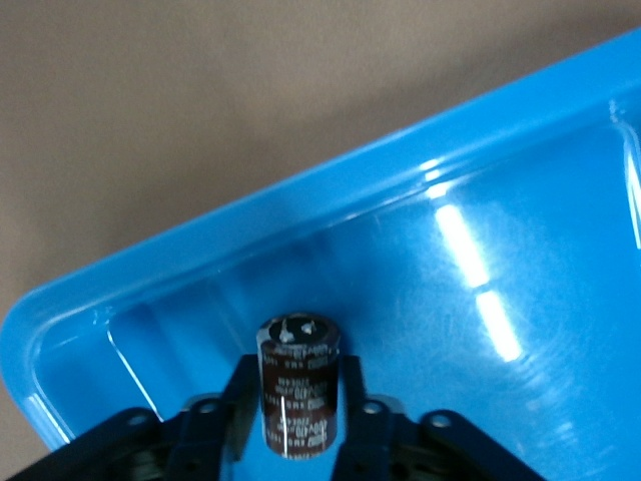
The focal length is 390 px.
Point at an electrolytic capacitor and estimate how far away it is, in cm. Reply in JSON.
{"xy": [298, 389], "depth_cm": 13.1}
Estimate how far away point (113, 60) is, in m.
0.132
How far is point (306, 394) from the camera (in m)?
0.132
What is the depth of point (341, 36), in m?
0.126
